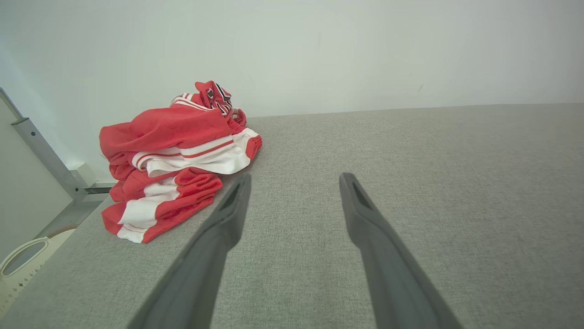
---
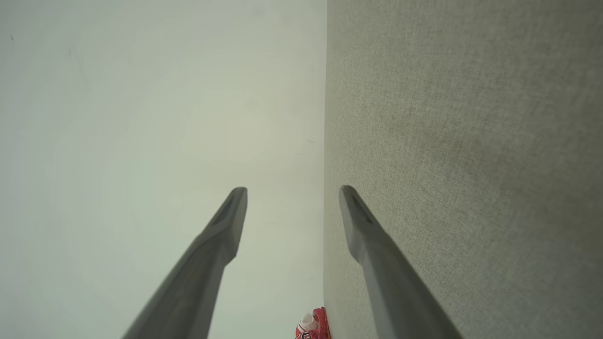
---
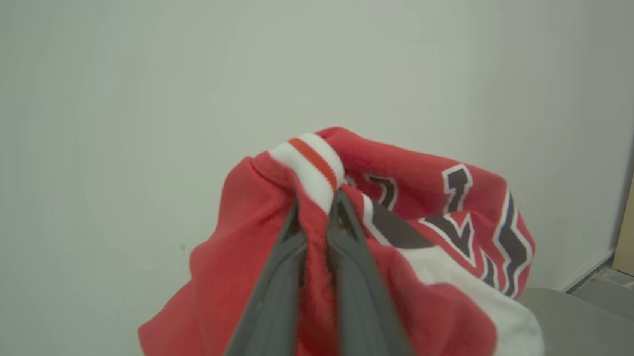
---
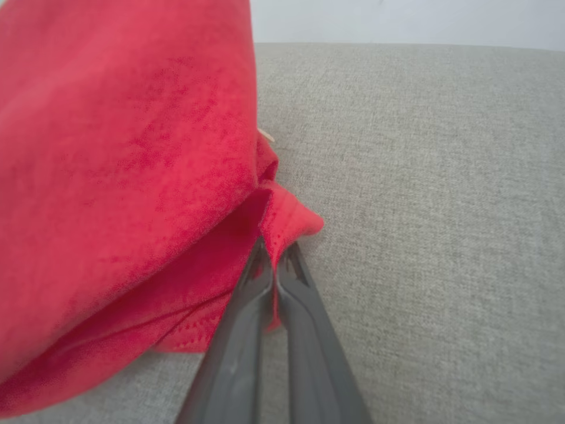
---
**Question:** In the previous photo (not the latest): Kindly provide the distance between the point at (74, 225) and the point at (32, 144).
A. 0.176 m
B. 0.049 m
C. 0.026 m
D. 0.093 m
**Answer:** D.

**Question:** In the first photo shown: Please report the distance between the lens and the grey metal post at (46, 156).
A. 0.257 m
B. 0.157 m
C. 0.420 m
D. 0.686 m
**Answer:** D.

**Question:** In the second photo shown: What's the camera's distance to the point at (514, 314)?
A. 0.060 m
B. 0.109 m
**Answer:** B.

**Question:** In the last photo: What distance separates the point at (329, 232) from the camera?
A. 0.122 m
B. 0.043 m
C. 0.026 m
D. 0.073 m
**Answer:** A.

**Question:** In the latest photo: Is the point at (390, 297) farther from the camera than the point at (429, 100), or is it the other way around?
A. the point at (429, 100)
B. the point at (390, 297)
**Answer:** A.

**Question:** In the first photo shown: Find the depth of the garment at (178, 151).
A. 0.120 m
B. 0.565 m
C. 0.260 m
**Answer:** C.

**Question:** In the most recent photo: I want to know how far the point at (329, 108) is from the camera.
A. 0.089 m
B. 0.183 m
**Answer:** B.

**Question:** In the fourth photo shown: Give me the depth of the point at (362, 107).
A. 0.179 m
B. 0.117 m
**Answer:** A.

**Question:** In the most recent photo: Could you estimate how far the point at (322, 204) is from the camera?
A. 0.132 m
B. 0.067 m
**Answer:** A.

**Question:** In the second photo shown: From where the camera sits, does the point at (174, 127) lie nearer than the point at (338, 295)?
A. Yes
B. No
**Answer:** B.

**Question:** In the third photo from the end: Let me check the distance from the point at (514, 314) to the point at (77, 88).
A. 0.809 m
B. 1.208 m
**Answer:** A.

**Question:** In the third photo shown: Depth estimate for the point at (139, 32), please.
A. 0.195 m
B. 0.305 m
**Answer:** B.

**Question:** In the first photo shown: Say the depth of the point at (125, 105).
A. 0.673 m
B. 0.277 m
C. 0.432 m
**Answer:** A.

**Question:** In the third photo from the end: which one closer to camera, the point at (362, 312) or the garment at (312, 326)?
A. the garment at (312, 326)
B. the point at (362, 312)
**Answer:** B.

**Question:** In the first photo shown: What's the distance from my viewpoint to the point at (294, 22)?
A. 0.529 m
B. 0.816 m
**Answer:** A.

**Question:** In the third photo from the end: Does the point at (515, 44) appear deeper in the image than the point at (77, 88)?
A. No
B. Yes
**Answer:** A.

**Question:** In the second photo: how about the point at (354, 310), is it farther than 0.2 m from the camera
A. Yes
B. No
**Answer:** A.

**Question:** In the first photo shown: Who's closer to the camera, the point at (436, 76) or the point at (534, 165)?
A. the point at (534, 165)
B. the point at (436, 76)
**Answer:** A.

